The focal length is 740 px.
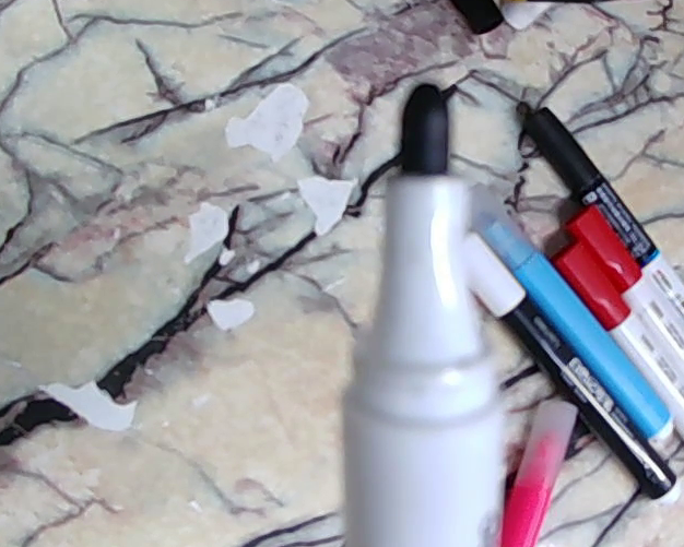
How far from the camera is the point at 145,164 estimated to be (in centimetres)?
25.0

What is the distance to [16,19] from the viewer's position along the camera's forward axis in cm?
24.6

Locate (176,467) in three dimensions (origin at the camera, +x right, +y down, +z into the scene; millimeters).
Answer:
(-55, 64, 230)

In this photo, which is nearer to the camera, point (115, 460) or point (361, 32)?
point (115, 460)

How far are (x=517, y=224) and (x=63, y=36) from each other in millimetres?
194

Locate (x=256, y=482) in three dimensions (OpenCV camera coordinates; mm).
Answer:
(-30, 70, 237)

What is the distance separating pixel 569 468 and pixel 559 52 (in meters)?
0.191

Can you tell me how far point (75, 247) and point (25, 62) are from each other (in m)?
0.074

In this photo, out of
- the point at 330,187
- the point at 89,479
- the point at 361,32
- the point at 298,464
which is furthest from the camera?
the point at 361,32

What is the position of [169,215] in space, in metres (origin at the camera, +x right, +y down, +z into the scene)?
(-0.060, -0.020, 0.249)

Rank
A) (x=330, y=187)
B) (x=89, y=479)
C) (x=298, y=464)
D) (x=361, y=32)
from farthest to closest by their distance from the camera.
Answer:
(x=361, y=32) > (x=330, y=187) > (x=298, y=464) > (x=89, y=479)

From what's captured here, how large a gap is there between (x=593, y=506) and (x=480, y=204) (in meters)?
0.131

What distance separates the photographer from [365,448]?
0.060 meters

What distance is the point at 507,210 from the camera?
11.54 inches

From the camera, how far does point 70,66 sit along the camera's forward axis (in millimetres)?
249

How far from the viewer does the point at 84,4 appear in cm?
25.6

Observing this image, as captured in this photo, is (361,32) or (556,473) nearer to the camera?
(556,473)

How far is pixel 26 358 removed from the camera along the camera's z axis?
0.222 metres

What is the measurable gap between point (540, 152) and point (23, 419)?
229 mm

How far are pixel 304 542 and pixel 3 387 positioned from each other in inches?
4.41

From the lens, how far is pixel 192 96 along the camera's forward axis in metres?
0.262

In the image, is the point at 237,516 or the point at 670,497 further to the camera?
the point at 670,497

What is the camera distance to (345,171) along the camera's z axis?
274mm
